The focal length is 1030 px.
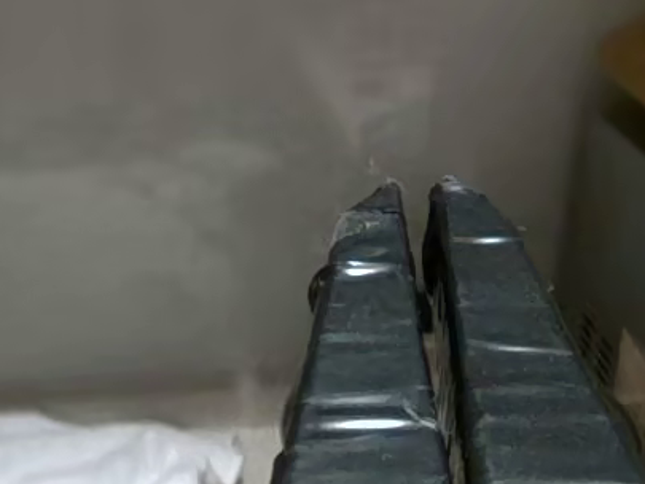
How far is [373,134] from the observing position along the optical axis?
80.7 cm

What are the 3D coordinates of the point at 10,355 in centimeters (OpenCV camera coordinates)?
(-26.8, 9.9, 87.7)

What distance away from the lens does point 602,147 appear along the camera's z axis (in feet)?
2.500

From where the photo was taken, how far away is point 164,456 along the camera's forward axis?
80.9cm

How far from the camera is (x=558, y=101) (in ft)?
2.648

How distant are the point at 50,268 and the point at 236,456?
0.711ft

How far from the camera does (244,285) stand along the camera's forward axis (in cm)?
86.4

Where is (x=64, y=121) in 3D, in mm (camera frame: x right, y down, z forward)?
(-196, -90, 781)

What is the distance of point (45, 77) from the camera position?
76.4 cm

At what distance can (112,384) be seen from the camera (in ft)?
2.922

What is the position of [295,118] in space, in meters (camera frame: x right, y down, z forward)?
(-0.022, -0.094, 0.795)

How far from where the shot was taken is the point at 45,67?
29.91 inches

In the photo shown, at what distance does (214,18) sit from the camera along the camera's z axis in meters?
0.753
